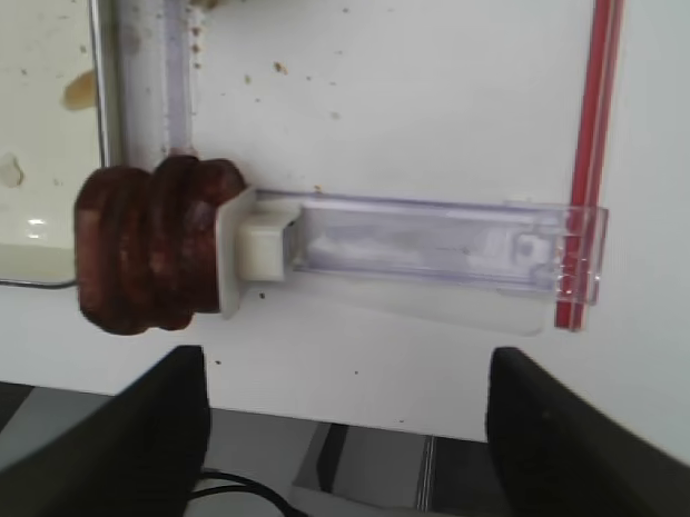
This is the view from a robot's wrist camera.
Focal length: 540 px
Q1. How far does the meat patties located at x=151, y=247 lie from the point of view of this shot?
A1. 17.6 cm

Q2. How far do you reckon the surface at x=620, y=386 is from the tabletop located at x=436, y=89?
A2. 14.3 cm

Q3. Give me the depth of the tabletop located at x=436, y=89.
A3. 20.7 cm

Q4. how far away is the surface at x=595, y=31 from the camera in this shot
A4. 19.5 cm

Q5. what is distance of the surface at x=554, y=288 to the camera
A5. 21.9 cm

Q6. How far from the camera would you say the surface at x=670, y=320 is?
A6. 21.7 cm

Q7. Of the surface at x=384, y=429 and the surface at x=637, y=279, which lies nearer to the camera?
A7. The surface at x=637, y=279

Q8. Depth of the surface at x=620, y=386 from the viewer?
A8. 22.7 cm

